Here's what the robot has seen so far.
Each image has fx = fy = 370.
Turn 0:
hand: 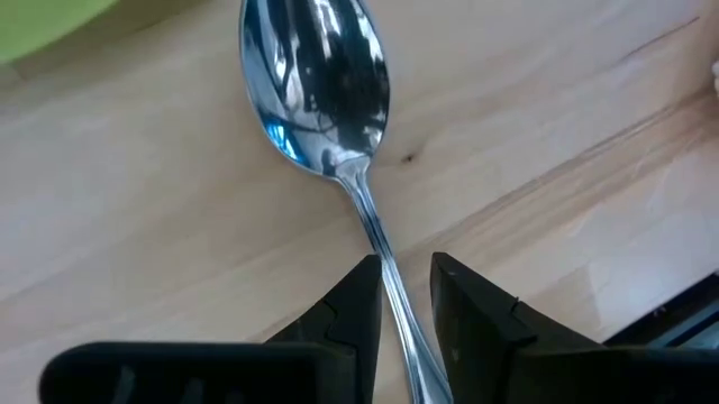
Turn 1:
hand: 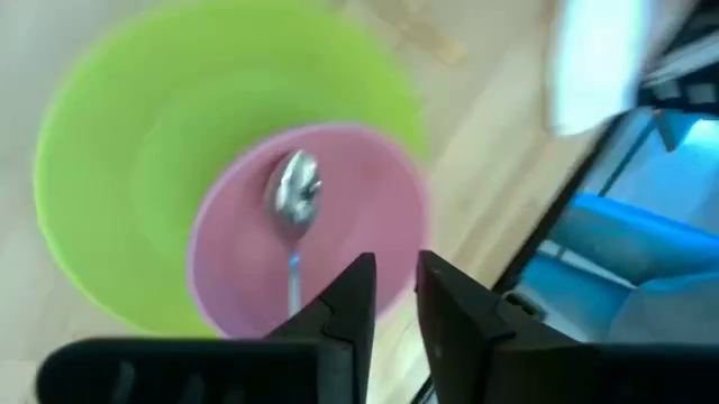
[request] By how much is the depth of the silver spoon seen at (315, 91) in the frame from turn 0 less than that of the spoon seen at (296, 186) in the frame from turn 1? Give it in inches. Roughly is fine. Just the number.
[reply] 5
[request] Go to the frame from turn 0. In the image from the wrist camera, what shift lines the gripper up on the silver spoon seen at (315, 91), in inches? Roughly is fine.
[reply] left 1, then up 2
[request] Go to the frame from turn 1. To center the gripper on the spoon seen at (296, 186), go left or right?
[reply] left
